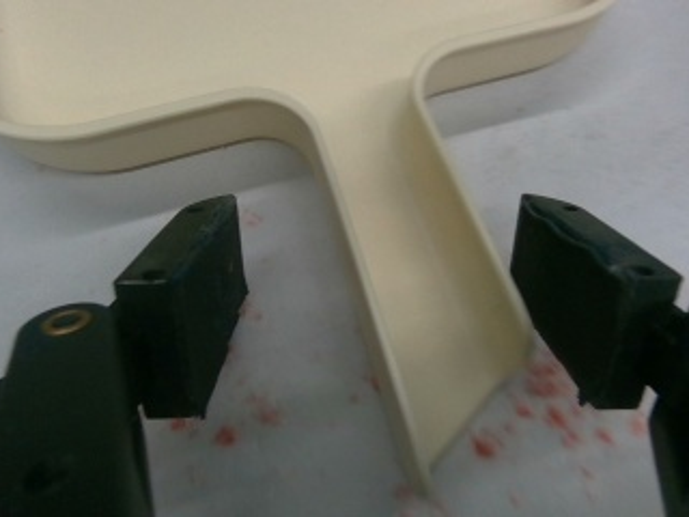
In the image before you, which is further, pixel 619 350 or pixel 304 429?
pixel 304 429

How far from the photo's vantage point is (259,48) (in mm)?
139

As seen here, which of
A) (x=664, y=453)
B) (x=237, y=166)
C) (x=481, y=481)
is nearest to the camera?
(x=664, y=453)

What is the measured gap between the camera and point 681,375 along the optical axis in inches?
2.59

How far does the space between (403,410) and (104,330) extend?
60 mm

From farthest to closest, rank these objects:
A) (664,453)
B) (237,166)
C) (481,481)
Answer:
(237,166) > (481,481) > (664,453)

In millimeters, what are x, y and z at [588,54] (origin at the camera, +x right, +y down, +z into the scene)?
(74, -62, 140)

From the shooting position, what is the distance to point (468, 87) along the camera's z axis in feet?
0.440

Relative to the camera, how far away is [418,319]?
0.354 feet

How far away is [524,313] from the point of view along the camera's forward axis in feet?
0.313

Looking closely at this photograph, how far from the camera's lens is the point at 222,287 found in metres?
0.086

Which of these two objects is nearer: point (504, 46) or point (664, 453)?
point (664, 453)

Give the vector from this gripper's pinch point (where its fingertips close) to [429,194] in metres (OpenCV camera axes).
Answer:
(0.013, -0.010, 0.003)

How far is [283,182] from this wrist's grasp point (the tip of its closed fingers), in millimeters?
31

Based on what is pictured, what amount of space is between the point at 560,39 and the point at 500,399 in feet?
0.325

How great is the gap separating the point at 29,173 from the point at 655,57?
184mm

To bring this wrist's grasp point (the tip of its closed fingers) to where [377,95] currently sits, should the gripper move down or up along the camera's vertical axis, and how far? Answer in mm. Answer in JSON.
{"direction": "up", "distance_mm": 42}

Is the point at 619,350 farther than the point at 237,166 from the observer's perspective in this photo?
No

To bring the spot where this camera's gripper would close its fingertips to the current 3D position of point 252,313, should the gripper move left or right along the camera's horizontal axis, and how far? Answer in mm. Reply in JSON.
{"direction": "left", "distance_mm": 28}

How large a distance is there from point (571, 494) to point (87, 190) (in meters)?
0.137

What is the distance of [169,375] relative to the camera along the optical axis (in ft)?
0.234

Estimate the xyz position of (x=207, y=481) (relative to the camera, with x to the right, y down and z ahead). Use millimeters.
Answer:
(-29, 47, 98)

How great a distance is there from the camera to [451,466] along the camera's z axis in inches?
3.92

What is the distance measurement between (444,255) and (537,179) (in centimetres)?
3.9

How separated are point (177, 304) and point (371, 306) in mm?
46

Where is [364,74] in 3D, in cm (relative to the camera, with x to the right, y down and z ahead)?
(0.6, -5.3, 13.5)

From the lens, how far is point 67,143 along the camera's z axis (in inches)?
3.85
